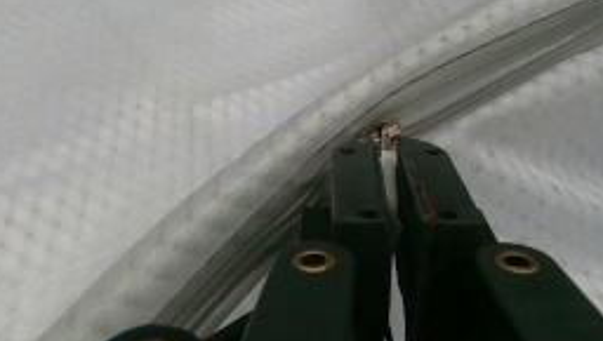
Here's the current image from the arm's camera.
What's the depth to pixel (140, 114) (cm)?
Its depth is about 18.2 cm.
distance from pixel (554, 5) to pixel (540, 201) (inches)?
Approximately 2.5 in.
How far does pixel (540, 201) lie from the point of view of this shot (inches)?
Approximately 6.1 in.
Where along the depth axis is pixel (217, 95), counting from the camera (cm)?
The depth is 19.2 cm.
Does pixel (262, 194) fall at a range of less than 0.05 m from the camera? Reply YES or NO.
NO
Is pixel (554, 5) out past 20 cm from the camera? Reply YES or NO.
NO
